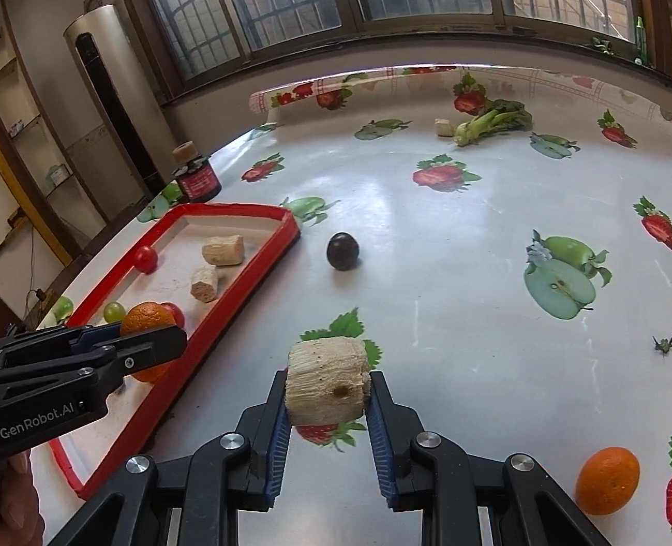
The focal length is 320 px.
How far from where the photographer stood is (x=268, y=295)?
0.844 ft

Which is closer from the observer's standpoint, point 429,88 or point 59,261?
point 429,88

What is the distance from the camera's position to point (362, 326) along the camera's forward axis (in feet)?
0.699

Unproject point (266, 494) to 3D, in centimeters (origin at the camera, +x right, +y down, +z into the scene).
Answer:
(-1.6, 5.0, 5.9)

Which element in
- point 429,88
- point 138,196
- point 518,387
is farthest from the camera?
point 138,196

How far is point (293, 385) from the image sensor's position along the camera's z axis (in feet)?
0.339

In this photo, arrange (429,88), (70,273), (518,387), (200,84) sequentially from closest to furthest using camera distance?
(518,387)
(429,88)
(70,273)
(200,84)

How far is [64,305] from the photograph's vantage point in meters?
0.332

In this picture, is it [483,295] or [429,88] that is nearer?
[483,295]

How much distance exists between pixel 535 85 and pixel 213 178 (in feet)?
1.804

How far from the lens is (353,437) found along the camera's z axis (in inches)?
6.29

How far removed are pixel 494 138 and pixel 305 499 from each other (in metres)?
0.457

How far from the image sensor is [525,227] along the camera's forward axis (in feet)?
0.797

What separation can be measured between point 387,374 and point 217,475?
138mm

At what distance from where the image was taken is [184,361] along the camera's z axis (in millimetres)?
198

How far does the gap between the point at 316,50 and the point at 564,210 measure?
1357 millimetres

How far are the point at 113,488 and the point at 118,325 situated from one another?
0.136 metres

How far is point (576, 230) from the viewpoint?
0.742 ft

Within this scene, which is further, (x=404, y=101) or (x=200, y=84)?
(x=200, y=84)

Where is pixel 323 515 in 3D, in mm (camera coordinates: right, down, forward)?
(-6, 125, 130)

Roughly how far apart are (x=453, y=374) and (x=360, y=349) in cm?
8.7

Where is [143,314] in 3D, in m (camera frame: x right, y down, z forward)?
(-0.110, 0.022, 0.157)

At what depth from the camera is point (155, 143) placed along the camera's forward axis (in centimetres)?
164.9
